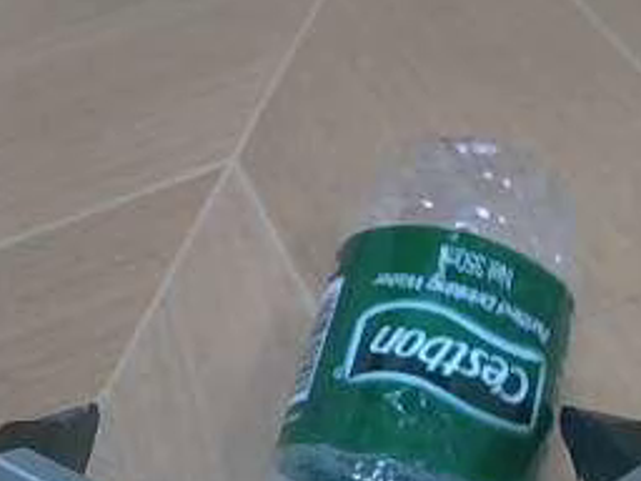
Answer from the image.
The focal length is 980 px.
### Report the point-to-point distance between the point at (266,159) and the point at (269,86). [cm] Just the number.
3.2

### What's the camera's distance to the point at (266,159) in cm? Just the number.
31.9

### Range to the point at (497,279) in cm? Just the number.
21.3

